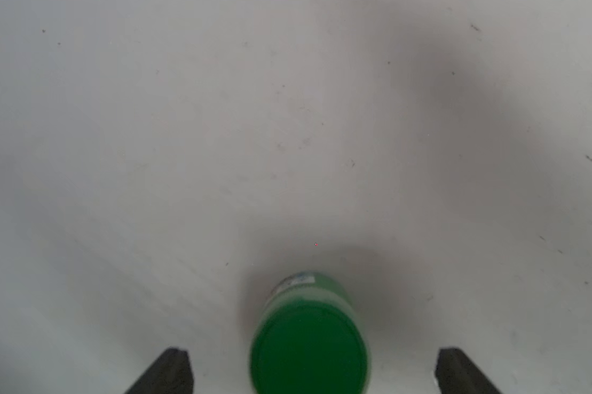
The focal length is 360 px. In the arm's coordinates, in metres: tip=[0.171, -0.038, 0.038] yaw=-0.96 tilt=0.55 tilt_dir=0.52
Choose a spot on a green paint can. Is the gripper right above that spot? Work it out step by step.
Green paint can: pixel (309, 348)
Where the gripper would land: (315, 362)
Offset right in the image ≈ -0.002 m
Offset up in the image ≈ 0.005 m
Image right, in the arm's axes = (cos(yaw), sin(yaw)) = (cos(-0.96), sin(-0.96)) = (0.574, -0.819)
Image up, in the arm's axes = (-sin(yaw), cos(yaw)) = (0.819, 0.574)
Move = offset right × image right + offset up × image up = -0.002 × (0.574, -0.819) + 0.005 × (0.819, 0.574) = (0.003, 0.005) m
New position = tip + move = (0.171, -0.038) + (0.003, 0.005) = (0.174, -0.033) m
Distance to move = √(0.003² + 0.005²) = 0.006 m
Lined up (within 0.02 m)? 0.006 < 0.02, so yes
